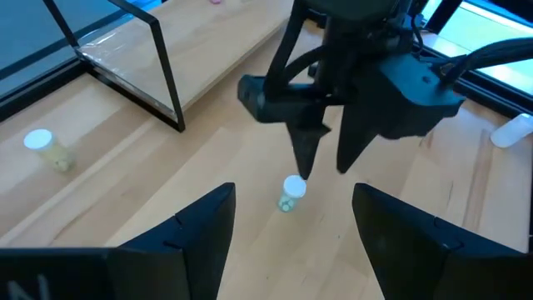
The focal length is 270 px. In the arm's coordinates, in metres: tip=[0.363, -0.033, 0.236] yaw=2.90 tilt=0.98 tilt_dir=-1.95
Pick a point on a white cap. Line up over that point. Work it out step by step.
White cap: pixel (291, 193)
Where the gripper would land: (237, 291)
Error right in the image ≈ 0.049 m
Error up in the image ≈ 0.092 m
Image right, in the arm's axes = (cos(yaw), sin(yaw)) = (cos(2.90), sin(2.90)) = (-0.971, 0.239)
Image up, in the arm's axes = (-sin(yaw), cos(yaw)) = (-0.239, -0.971)
Move = error right · image right + error up · image up = 0.049 · (-0.971, 0.239) + 0.092 · (-0.239, -0.971) = (-0.070, -0.078) m
New position = tip + move = (0.363, -0.033) + (-0.070, -0.078) = (0.293, -0.111) m
Length of the move = √((-0.070)² + (-0.078)²) = 0.105 m
Lined up before moving (within 0.02 m)? 0.105 ≥ 0.02, so no
